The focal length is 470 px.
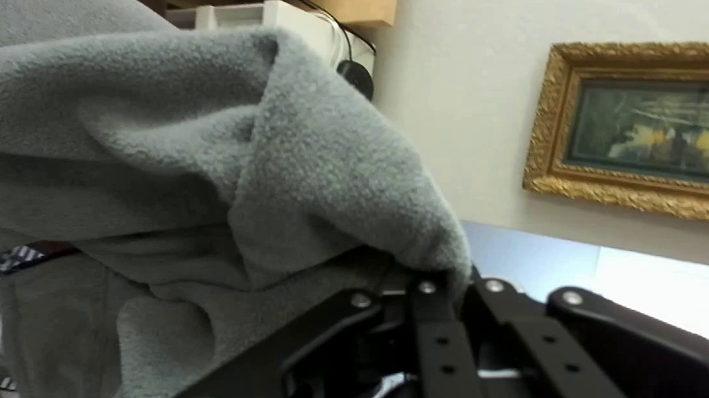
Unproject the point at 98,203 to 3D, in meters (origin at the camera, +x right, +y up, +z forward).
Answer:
(-0.081, -0.001, 0.149)

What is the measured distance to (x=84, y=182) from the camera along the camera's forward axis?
150 mm

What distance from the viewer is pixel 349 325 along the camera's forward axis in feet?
0.357

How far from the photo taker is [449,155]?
3.641 ft

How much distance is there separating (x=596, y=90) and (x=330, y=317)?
960mm

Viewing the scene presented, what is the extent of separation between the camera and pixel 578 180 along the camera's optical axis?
94.4cm

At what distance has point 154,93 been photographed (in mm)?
126

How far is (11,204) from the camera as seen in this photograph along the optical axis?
5.86 inches

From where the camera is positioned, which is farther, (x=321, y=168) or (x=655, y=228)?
(x=655, y=228)

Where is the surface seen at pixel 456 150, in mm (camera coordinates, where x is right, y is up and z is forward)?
(234, 112, 1098)

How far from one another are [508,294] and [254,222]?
0.070 m

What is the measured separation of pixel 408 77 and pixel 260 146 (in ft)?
3.548

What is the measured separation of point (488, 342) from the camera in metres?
0.115

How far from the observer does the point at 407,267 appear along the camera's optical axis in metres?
0.139

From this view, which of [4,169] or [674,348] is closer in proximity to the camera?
[674,348]

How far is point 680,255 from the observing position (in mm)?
869

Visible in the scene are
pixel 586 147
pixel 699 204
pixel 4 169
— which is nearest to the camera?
pixel 4 169

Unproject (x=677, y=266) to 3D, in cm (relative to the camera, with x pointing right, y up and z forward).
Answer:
(60.9, -12.7, 89.5)

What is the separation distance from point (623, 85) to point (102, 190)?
0.963m

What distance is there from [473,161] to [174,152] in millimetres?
1005

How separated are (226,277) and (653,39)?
967 millimetres

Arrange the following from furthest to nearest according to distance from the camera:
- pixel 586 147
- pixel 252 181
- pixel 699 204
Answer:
pixel 586 147, pixel 699 204, pixel 252 181

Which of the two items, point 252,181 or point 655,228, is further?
point 655,228
